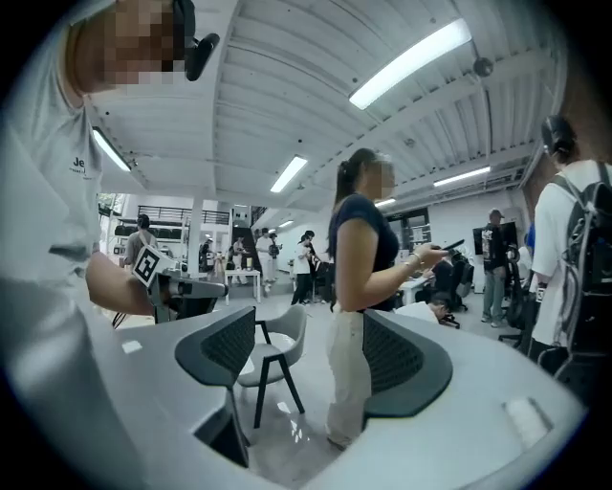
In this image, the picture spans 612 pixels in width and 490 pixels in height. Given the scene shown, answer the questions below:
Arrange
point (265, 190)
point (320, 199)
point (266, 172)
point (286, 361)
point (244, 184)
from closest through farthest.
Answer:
point (286, 361)
point (266, 172)
point (244, 184)
point (265, 190)
point (320, 199)

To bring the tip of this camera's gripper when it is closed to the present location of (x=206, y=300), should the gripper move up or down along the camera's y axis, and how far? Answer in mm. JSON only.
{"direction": "down", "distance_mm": 64}

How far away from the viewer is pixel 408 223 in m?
3.840

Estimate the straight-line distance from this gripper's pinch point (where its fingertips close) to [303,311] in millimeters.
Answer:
929

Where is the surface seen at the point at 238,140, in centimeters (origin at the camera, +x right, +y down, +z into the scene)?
(-102.6, -153.0, 189.1)

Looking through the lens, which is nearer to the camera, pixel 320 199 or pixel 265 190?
pixel 265 190

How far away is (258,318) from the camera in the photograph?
7.829ft

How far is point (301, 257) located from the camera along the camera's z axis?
316.0cm

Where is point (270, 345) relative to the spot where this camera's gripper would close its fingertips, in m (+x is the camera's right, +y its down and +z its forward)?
(-0.279, 0.829, 0.924)

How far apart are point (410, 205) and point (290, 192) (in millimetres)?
3510

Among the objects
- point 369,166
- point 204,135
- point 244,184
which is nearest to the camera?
point 369,166

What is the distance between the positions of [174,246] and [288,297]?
10.373 feet

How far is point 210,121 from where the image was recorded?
4.175 feet

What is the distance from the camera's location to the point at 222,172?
2.749 metres

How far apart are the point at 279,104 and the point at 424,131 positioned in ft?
6.781

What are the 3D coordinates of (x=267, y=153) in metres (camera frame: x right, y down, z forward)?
(-0.651, -1.482, 2.283)

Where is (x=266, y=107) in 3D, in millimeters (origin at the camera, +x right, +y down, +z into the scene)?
(-465, -1591, 1378)

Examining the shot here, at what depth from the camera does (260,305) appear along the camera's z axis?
3014 mm

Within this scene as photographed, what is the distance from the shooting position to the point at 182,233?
8.713ft

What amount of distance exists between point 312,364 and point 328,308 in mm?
1703

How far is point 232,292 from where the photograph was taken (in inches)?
140.86

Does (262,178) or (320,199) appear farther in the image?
(320,199)

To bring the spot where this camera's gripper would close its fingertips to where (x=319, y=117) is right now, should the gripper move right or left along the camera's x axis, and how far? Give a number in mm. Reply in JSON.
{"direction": "right", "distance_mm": 203}

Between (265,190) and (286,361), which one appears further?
(265,190)

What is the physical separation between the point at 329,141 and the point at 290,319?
2.385 metres

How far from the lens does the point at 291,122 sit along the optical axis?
165.1 centimetres

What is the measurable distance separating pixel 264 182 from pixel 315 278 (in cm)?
262.3
